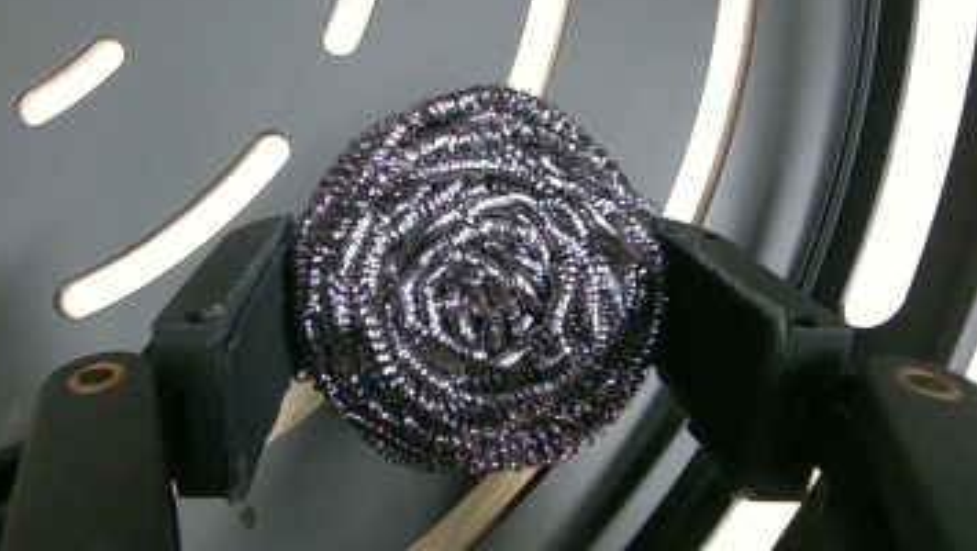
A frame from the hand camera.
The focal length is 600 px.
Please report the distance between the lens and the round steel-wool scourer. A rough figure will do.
0.07 m.

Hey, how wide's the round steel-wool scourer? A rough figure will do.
0.05 m.

